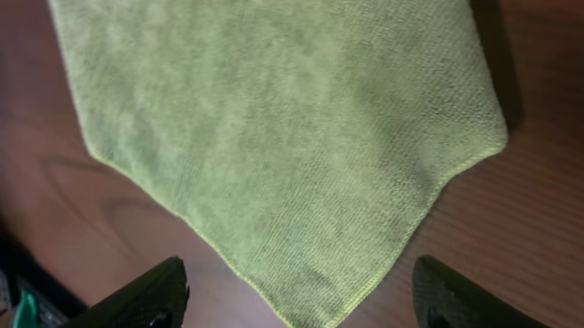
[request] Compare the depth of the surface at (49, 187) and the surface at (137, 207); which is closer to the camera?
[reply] the surface at (137, 207)
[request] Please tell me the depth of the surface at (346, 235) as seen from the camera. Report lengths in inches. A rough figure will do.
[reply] 7 in
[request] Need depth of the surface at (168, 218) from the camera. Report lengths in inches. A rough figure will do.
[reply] 10 in
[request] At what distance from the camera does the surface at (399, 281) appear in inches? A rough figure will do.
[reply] 7 in
